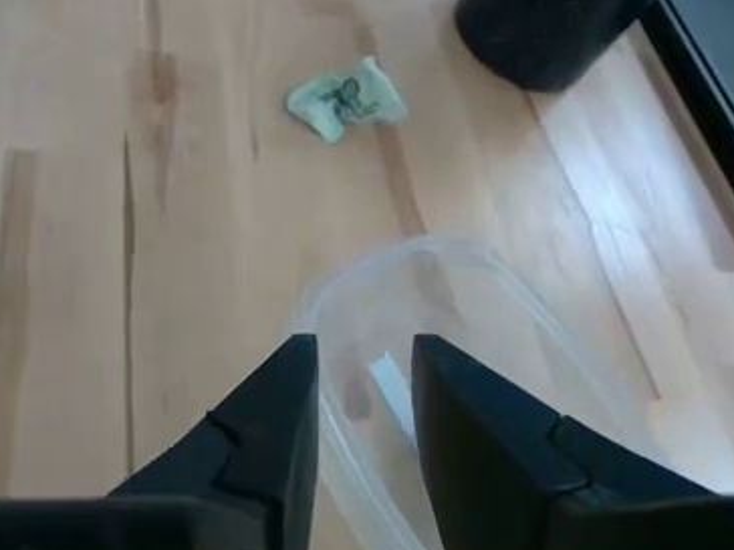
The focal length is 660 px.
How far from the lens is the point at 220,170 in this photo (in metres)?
0.27

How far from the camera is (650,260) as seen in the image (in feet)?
1.16

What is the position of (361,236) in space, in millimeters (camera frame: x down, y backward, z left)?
(-17, -285, 3)

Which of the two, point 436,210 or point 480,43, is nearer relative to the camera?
point 436,210

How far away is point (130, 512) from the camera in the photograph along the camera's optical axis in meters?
0.04

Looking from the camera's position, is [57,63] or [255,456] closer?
[255,456]

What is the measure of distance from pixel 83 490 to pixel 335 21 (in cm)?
26.6

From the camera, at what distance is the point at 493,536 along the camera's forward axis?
0.07 meters

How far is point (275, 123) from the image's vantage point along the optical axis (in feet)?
0.98

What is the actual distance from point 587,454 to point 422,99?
0.30 meters

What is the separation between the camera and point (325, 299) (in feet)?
0.85

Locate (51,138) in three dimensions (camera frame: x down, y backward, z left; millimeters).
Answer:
(-54, -248, 124)

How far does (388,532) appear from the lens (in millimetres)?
224

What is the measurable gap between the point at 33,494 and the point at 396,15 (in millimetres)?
307

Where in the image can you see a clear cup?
(484, 335)

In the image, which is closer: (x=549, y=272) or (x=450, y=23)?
(x=549, y=272)

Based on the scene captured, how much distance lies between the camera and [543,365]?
0.947 feet

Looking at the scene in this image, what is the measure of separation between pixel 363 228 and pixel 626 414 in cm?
13.8
